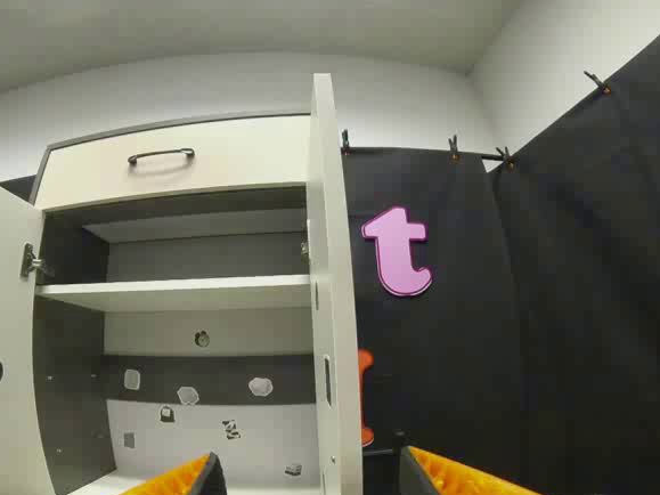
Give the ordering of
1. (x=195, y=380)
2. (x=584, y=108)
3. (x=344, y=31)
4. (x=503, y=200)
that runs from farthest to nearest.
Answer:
(x=344, y=31), (x=503, y=200), (x=584, y=108), (x=195, y=380)

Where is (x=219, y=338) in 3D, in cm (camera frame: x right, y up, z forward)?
(-24.2, -22.3, 74.9)

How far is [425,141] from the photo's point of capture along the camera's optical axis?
2013 mm

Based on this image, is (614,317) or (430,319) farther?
(430,319)

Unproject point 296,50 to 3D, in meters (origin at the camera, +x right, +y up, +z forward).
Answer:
(-0.200, 1.583, 2.224)

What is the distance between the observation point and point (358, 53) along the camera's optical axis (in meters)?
2.266

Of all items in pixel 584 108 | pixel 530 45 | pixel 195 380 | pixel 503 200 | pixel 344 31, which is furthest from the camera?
pixel 344 31

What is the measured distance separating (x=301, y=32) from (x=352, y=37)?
0.344 metres

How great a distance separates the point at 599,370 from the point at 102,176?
3.993ft

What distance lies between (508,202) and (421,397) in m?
0.781

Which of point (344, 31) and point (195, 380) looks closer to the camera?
point (195, 380)

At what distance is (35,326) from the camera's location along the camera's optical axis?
0.479 metres

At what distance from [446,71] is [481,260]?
205.0 centimetres

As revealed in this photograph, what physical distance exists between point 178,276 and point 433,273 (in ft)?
2.261

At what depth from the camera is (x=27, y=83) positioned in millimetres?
1903

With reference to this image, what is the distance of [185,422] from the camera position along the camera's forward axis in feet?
2.185

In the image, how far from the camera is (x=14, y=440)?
1.062ft

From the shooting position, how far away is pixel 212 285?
535mm

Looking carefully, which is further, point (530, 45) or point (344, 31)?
point (344, 31)

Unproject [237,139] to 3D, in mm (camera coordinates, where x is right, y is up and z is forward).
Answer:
(-162, 223, 617)

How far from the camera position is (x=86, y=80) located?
2.004 meters

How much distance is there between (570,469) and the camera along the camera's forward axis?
63.7 centimetres

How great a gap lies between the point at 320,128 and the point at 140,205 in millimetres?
440
